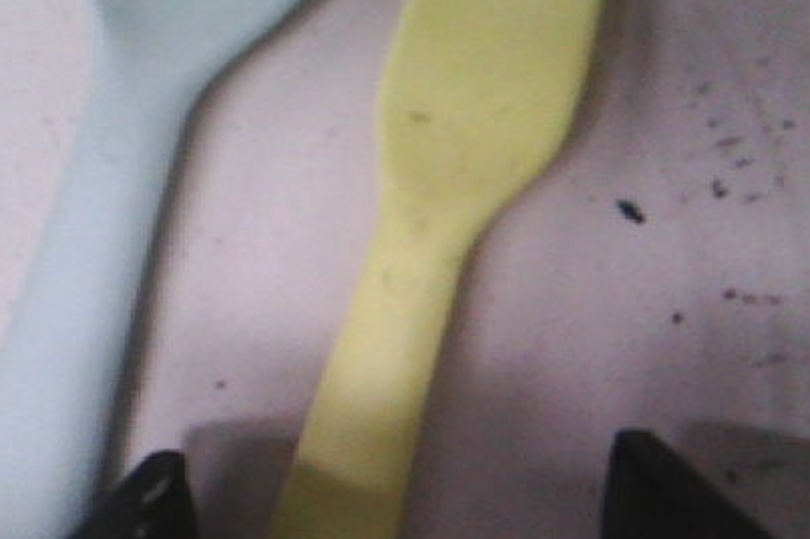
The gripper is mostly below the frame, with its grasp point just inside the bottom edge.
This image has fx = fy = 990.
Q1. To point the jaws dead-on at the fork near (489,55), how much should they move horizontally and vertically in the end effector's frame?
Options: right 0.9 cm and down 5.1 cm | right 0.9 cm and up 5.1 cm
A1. right 0.9 cm and up 5.1 cm

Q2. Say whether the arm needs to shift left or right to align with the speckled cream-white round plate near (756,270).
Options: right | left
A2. right

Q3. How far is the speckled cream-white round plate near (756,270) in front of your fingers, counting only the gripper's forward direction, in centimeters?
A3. 1.7 cm.

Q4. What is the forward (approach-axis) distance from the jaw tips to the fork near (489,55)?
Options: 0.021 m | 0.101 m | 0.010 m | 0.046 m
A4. 0.021 m

